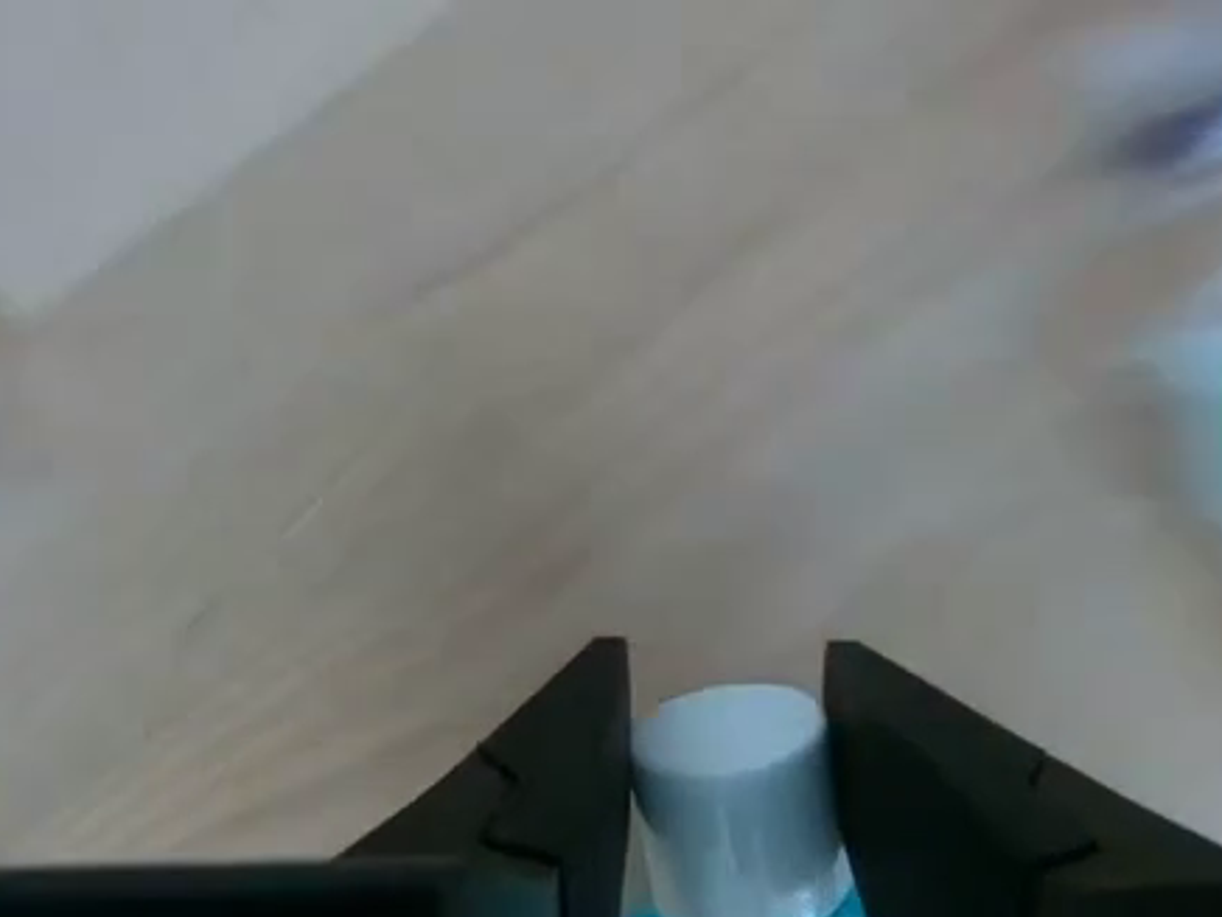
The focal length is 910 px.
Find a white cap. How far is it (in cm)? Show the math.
Position in the image: (752, 881)
Edge pixels: (646, 829), (832, 800)
Apparent size = √((832 − 646)² + (829 − 800)²) = 188 px
Physical size ≈ 1.9 cm
Depth = focal length × physical size / apparent size = 910 × 1.9 / 188 = 9.2 cm
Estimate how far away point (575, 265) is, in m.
0.115
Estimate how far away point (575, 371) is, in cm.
11.6
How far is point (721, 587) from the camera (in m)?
0.122
